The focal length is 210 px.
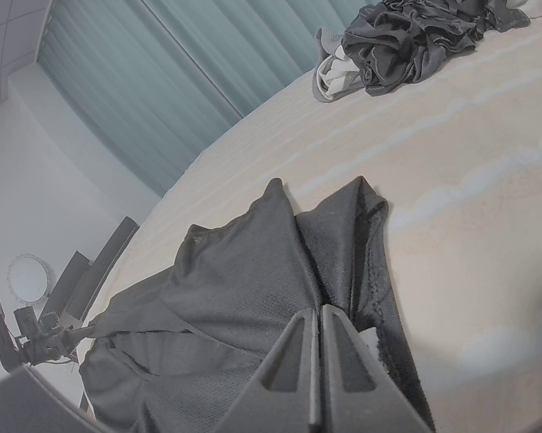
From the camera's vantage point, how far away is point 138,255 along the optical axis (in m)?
0.62

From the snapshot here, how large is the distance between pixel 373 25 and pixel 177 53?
1.74 meters

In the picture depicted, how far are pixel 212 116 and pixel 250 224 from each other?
1745 mm

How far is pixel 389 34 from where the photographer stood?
0.15 metres

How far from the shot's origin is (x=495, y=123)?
80 millimetres

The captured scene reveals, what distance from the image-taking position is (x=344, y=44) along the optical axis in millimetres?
196

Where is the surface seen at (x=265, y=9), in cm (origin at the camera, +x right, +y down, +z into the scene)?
(-10.8, -132.4, 100.6)

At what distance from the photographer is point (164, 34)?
1216mm

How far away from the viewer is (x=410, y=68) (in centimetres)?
17.6

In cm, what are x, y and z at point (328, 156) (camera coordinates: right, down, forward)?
(5.7, -6.1, 20.1)

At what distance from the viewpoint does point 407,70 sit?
179 millimetres

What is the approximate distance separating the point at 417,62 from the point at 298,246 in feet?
0.81

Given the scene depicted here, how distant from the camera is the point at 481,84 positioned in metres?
0.10

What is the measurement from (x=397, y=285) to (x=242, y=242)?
132 mm

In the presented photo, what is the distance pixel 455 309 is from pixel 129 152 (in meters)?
2.73

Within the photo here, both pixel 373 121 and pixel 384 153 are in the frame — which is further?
pixel 373 121

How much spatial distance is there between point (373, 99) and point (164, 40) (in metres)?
1.85

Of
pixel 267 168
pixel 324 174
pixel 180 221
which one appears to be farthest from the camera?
pixel 180 221

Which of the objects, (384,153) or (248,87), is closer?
(384,153)

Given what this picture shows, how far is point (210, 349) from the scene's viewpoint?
13.9 cm

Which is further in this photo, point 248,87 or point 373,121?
point 248,87

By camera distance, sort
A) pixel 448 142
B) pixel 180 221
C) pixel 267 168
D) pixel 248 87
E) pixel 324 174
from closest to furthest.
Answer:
pixel 448 142
pixel 324 174
pixel 267 168
pixel 180 221
pixel 248 87

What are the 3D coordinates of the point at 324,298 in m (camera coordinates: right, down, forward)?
(0.026, 0.042, 0.101)
